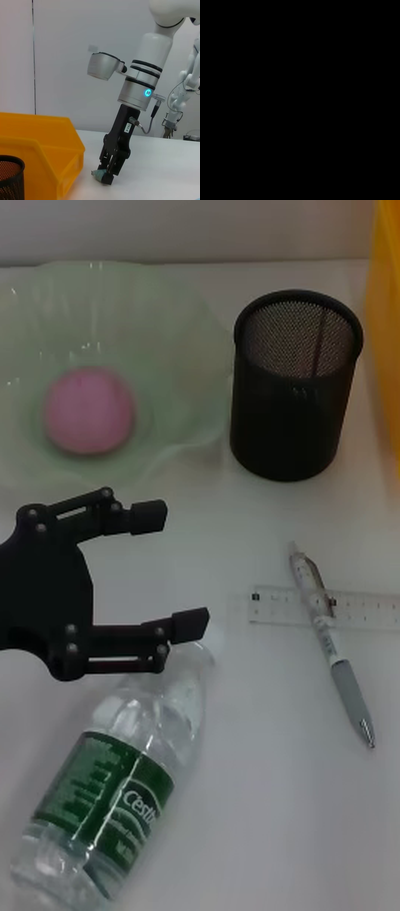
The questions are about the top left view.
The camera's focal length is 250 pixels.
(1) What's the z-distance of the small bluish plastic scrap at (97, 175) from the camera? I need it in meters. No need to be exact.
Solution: That's 0.48 meters.
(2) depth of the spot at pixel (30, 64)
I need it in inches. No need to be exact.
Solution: Roughly 32 inches.
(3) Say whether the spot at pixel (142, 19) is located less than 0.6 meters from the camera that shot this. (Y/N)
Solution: N
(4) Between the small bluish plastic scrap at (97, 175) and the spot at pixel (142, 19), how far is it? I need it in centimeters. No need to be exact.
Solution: Roughly 49 centimeters in a straight line.
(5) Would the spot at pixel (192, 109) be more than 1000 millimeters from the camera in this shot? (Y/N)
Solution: Y
